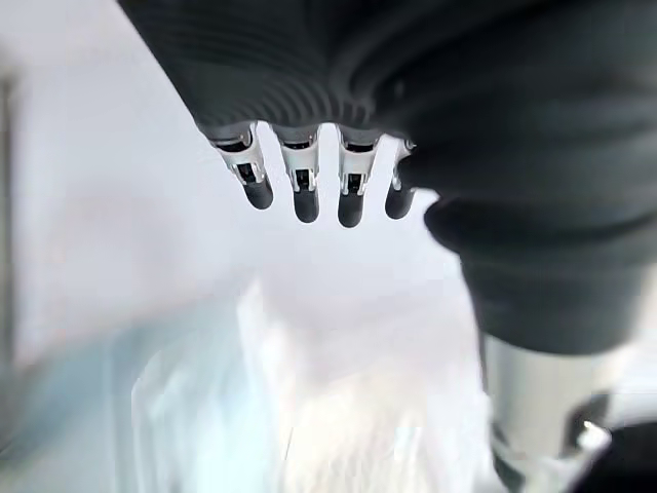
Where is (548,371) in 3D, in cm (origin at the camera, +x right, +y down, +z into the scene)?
(5.7, 2.9, 8.7)

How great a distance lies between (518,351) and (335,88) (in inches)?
3.20

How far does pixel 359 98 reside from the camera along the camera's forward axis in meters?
0.066

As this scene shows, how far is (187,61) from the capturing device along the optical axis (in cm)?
6.9

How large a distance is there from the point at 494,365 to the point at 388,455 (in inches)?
10.21

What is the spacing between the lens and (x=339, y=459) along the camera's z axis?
1.004ft

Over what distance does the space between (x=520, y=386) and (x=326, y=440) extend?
0.847ft

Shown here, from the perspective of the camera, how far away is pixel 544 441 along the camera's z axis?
0.360 feet

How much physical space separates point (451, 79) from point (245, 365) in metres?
0.311

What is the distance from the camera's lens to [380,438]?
0.311 metres

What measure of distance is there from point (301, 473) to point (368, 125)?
325mm

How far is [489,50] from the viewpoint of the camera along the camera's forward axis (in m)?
0.044

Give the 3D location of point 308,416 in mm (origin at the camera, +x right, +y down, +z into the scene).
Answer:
(-26, 147, 312)

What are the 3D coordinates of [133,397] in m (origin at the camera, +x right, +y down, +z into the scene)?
(-0.187, 0.123, 0.299)

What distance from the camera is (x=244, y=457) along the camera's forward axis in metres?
0.292

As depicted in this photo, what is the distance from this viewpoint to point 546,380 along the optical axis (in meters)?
0.091

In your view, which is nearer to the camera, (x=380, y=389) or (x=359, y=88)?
(x=359, y=88)

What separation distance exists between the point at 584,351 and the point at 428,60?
7.6cm

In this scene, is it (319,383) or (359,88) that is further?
(319,383)

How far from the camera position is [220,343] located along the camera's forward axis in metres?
0.318

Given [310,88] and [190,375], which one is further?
[190,375]
